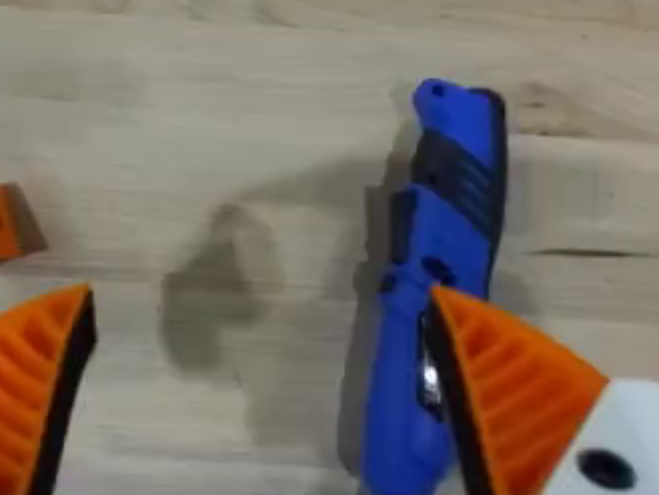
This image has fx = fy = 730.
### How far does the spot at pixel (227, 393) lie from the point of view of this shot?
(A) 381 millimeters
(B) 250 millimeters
(A) 381 millimeters

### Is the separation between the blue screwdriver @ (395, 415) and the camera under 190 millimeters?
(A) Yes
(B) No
(B) No

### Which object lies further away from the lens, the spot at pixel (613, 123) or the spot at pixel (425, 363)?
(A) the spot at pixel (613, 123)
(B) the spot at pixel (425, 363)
(A) the spot at pixel (613, 123)

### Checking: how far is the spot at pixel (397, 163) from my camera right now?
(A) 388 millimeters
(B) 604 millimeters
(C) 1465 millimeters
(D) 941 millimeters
(A) 388 millimeters

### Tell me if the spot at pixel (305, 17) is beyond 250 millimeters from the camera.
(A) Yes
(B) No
(A) Yes

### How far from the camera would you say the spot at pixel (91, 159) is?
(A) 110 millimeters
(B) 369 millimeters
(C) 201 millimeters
(B) 369 millimeters

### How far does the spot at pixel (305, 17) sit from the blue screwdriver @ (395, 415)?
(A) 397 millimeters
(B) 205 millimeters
(B) 205 millimeters

